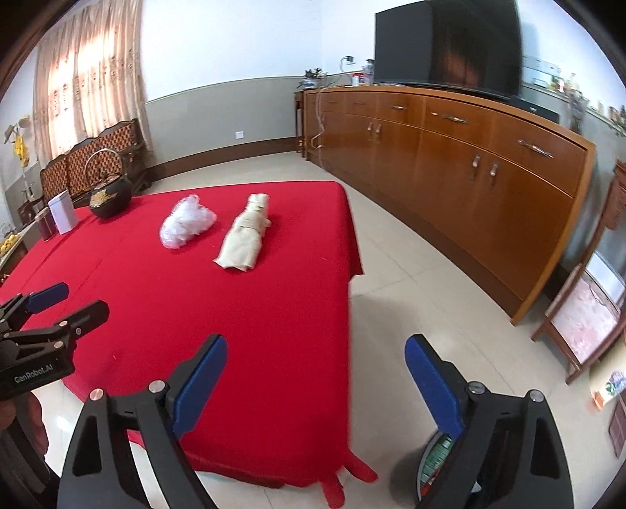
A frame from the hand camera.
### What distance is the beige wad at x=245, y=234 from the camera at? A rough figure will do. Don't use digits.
thirty centimetres

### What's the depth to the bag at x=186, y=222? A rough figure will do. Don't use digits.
thirty-two centimetres

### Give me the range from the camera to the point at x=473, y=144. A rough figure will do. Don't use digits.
seventy centimetres

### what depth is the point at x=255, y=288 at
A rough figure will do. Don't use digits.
twenty-six centimetres

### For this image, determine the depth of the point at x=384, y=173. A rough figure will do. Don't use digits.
one hundred thirty centimetres

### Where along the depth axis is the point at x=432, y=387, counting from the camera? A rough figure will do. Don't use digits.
eight centimetres

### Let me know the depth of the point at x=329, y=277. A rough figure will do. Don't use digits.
twenty-seven centimetres

